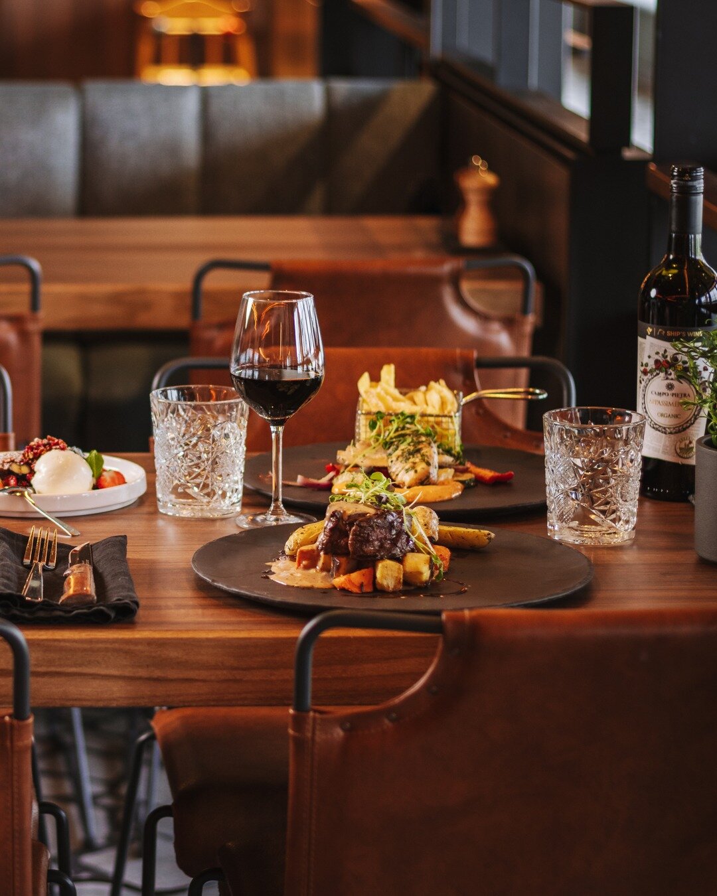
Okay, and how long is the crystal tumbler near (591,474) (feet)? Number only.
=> 0.4
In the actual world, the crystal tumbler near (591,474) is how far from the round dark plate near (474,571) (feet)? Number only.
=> 0.5
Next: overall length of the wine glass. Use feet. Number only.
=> 0.6
